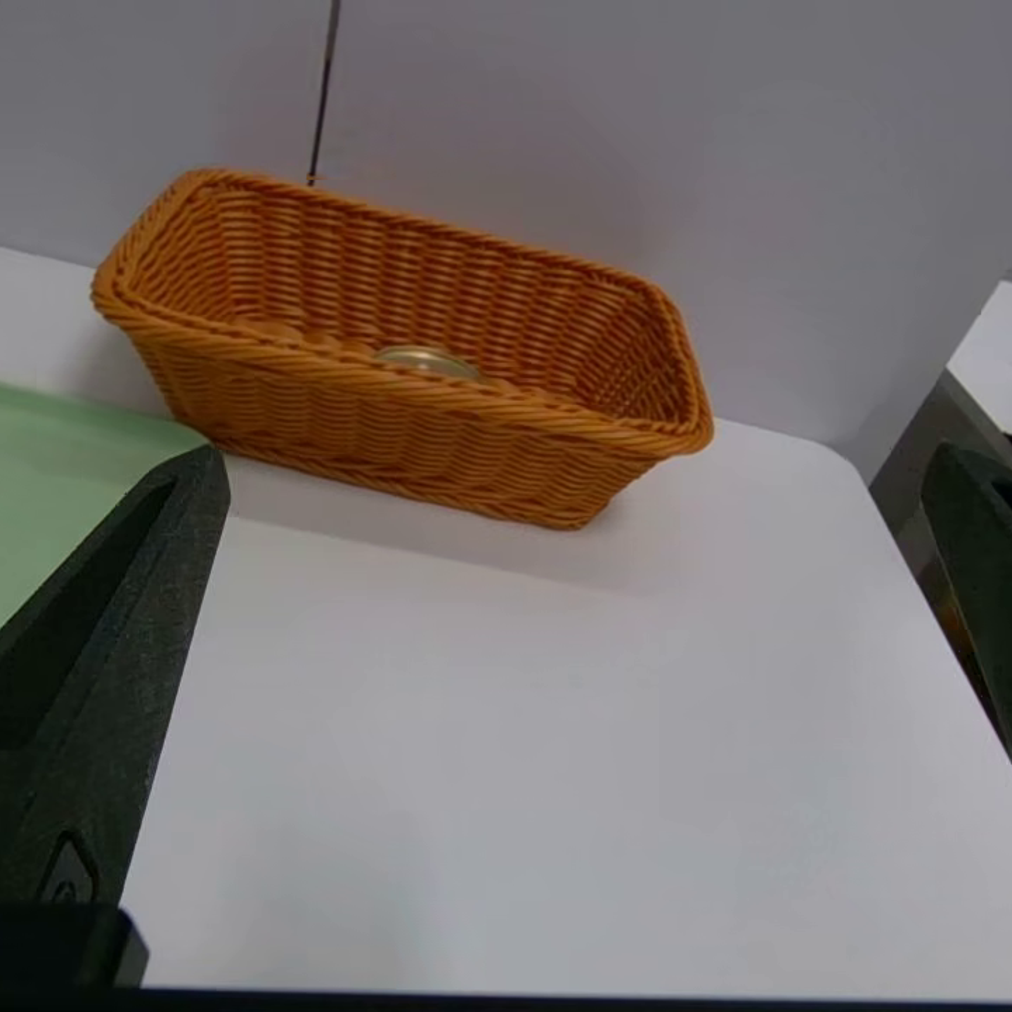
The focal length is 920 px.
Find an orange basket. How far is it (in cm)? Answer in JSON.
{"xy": [264, 279], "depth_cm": 54.9}
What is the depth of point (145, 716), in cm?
9.2
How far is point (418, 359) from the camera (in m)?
0.490
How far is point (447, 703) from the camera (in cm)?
37.7
